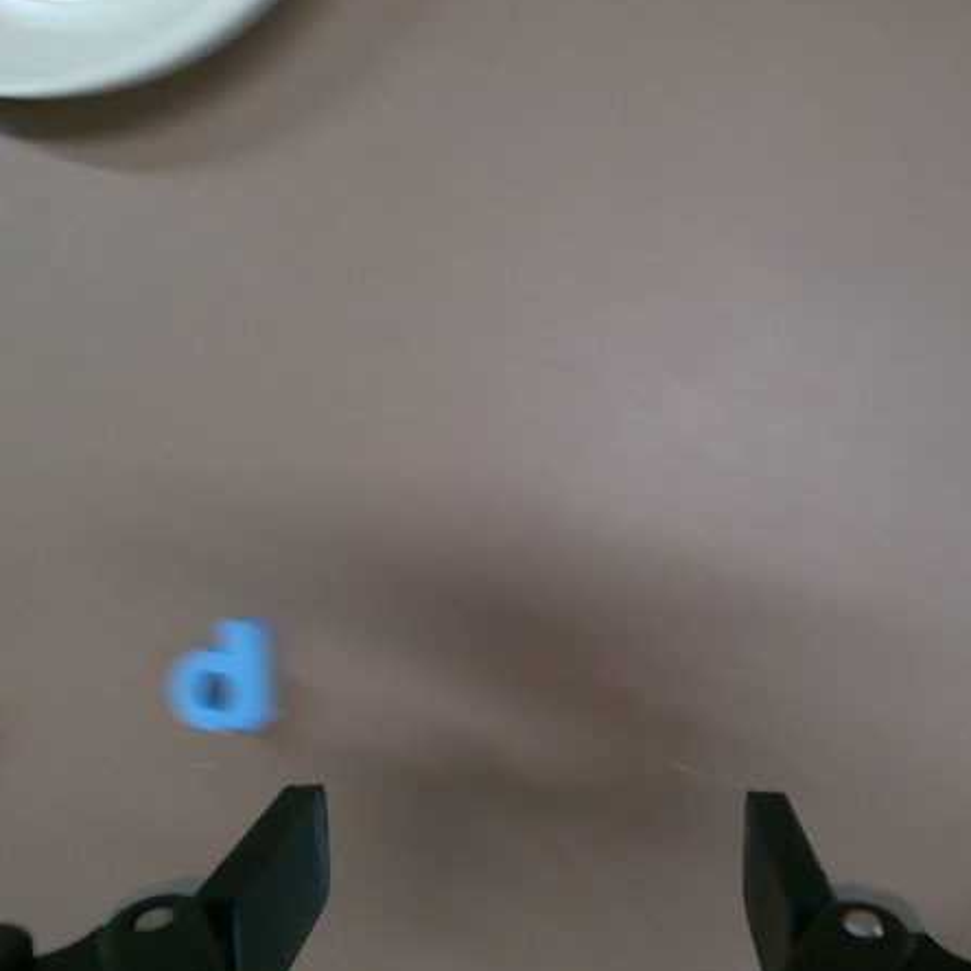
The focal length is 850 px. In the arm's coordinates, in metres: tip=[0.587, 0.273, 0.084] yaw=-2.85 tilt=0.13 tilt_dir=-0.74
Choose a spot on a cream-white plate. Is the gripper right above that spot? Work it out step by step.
Cream-white plate: at (68, 31)
Where the gripper would land: (579, 713)
Offset right in the picture: about -0.149 m
Offset up in the picture: about 0.205 m
Picture right, in the arm's axes = (cos(yaw), sin(yaw)) = (cos(-2.85), sin(-2.85)) = (-0.958, -0.287)
Picture up, in the arm's axes = (-sin(yaw), cos(yaw)) = (0.287, -0.958)
Move = offset right * picture right + offset up * picture up = -0.149 * (-0.958, -0.287) + 0.205 * (0.287, -0.958) = (0.202, -0.154) m
Target = tip + move = (0.587, 0.273) + (0.202, -0.154) = (0.789, 0.119) m
Distance to move = sqrt(0.202^2 + (-0.154)^2) = 0.254 m
Lined up (within 0.02 m)? 0.254 >= 0.02, so no
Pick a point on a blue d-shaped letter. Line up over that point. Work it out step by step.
Blue d-shaped letter: at (224, 679)
Where the gripper would land: (579, 713)
Offset right in the picture: about -0.109 m
Offset up in the picture: about 0.011 m
Picture right, in the arm's axes = (cos(yaw), sin(yaw)) = (cos(-2.85), sin(-2.85)) = (-0.958, -0.287)
Picture up, in the arm's axes = (-sin(yaw), cos(yaw)) = (0.287, -0.958)
Move = offset right * picture right + offset up * picture up = -0.109 * (-0.958, -0.287) + 0.011 * (0.287, -0.958) = (0.108, 0.021) m
Target = tip + move = (0.587, 0.273) + (0.108, 0.021) = (0.695, 0.294) m
Distance to move = sqrt(0.108^2 + 0.021^2) = 0.110 m
Already lined up (within 0.02 m)? 0.110 >= 0.02, so no
